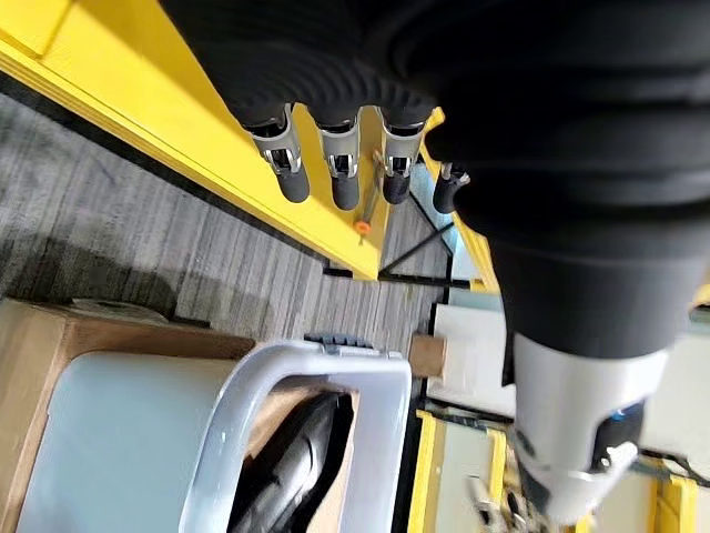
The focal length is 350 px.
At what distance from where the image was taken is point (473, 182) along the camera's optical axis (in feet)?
0.213

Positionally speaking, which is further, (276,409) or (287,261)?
(287,261)

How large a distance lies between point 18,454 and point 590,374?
1.697 ft

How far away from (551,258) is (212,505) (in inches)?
10.28

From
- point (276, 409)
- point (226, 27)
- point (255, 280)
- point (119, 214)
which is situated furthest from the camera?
point (255, 280)

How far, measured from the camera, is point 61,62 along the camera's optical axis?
333mm

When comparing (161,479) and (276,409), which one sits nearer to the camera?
(161,479)

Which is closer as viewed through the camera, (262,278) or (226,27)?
(226,27)

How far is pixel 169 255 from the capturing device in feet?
2.048

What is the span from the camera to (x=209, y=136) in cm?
46.4

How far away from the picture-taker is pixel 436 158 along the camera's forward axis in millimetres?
71

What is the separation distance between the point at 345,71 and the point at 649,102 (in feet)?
0.183

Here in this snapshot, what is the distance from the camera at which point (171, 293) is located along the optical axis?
0.636m

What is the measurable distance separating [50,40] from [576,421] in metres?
0.498

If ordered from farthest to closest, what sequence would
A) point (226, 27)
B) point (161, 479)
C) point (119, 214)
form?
point (119, 214) > point (161, 479) > point (226, 27)

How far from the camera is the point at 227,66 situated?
78 mm

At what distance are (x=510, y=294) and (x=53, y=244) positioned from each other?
613 millimetres

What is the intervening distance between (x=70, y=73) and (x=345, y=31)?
43.1 cm

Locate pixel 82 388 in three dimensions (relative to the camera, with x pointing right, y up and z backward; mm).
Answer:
(-283, -101, -354)

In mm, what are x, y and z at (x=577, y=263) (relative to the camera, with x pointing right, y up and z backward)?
(33, 4, -54)

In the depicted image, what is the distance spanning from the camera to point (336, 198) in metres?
0.191

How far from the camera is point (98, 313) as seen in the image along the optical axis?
0.462 meters

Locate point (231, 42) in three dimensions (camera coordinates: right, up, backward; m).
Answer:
(-0.026, 0.050, -0.070)
